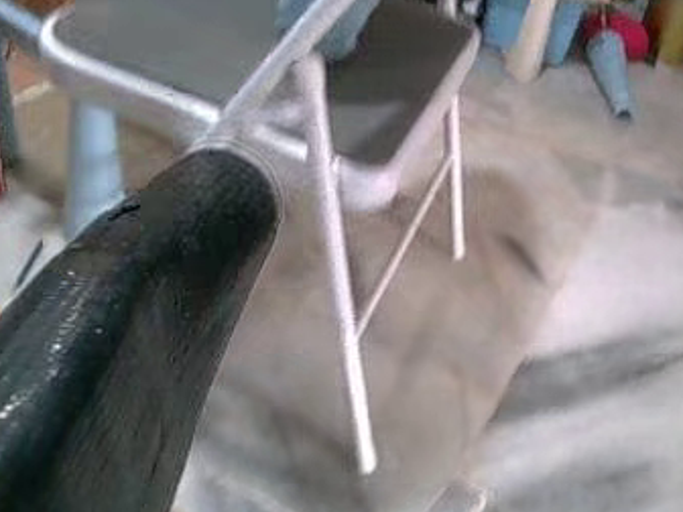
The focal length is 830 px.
Query: what is the distance from camera to pixel column 259, row 364 minus the distance to pixel column 163, row 194
(1) 97.6 centimetres
(2) 41.3 centimetres
(3) 63.5 centimetres
Result: 1
Query: what is the distance from camera to pixel column 462, row 417 minus the distance to pixel column 216, row 216
(1) 47.1 centimetres
(2) 66.8 centimetres
(3) 94.5 centimetres
Result: 3
Query: what is the distance from camera to pixel column 503, row 259 minus the distance to pixel column 625, row 452
(1) 24.6 centimetres
(2) 11.3 centimetres
Result: 1
Query: Tell me how far into the scene pixel column 200, row 232 sits, measured from the camera.
(1) 15.1 centimetres
(2) 8.4 centimetres
Result: 2
Query: Length of the straight line joining pixel column 259, row 364 and pixel column 625, row 452?
(1) 86.9 centimetres
(2) 25.1 centimetres
(3) 46.7 centimetres
(4) 13.5 centimetres
Result: 3
